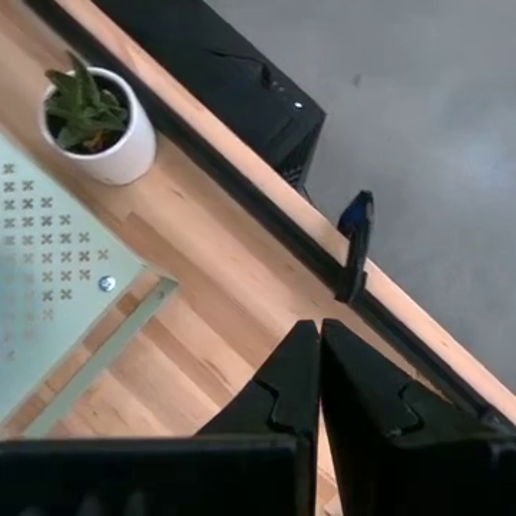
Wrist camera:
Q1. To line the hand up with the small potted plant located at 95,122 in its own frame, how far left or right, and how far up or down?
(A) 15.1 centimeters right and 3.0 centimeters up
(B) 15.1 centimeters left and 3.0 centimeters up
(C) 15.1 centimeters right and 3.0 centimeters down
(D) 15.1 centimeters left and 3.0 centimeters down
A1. B

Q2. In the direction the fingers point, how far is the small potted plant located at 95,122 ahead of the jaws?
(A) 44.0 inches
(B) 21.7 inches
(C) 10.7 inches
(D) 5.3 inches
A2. C

